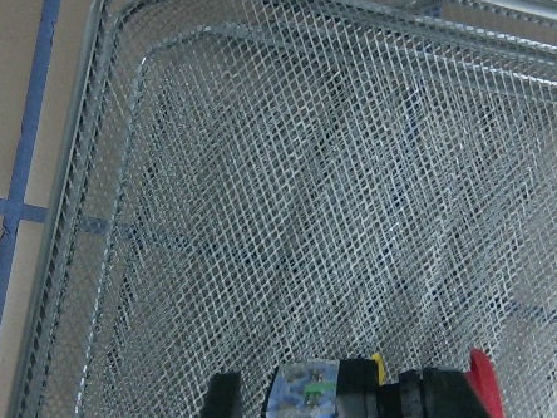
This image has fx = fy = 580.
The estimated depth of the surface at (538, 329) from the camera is 382 millimetres.
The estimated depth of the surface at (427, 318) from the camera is 377 millimetres.
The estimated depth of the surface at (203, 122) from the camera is 364 millimetres.
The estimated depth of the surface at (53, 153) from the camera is 370 millimetres.
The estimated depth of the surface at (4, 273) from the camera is 376 millimetres.
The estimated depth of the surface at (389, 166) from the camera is 370 millimetres.
